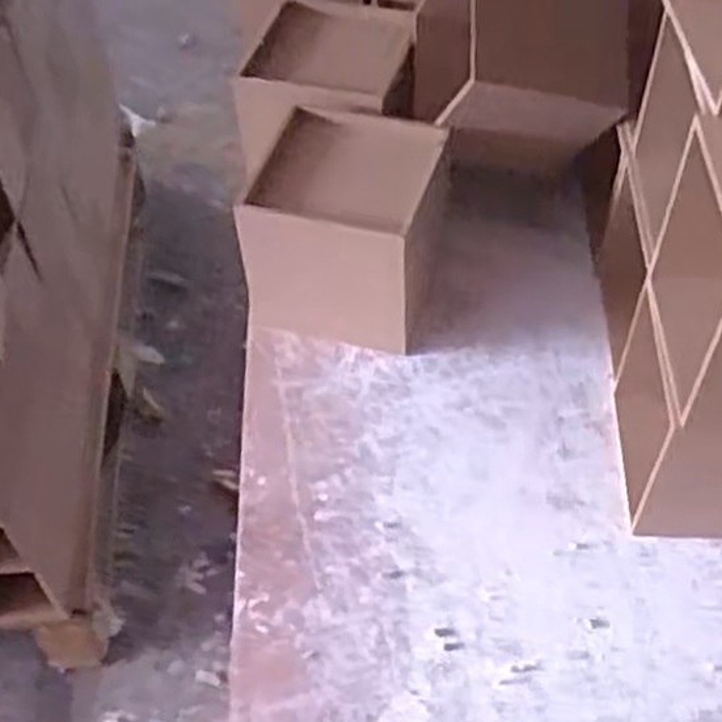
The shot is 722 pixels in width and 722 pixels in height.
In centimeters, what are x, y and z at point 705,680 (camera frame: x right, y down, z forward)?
(19.0, 17.6, 53.1)

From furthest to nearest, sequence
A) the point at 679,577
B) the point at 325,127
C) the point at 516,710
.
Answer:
the point at 325,127 > the point at 679,577 > the point at 516,710

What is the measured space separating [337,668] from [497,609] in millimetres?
97

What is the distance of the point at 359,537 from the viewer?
1.984 ft

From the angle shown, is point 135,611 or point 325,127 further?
point 135,611

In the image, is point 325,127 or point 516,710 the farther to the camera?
point 325,127

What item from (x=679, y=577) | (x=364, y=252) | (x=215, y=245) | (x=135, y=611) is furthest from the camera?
(x=215, y=245)

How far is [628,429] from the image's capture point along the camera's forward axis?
673 millimetres

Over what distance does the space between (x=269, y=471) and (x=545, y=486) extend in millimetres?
175

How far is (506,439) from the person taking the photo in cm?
64.5

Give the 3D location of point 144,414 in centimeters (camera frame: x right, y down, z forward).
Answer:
(-36.7, 9.6, 172.0)

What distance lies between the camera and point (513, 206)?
774 mm

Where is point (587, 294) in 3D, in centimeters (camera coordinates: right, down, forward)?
(15.9, -4.5, 70.5)

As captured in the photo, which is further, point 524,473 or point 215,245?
point 215,245

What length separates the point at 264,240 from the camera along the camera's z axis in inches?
26.18

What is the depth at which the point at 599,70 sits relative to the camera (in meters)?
0.735

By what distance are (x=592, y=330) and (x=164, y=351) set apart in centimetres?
118.6

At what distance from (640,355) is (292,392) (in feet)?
0.765

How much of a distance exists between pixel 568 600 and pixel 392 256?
23.7 cm

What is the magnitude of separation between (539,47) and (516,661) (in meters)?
0.448

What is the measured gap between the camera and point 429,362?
0.703m

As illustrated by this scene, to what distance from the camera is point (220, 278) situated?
1845 millimetres

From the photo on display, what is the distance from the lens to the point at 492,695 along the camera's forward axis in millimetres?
529
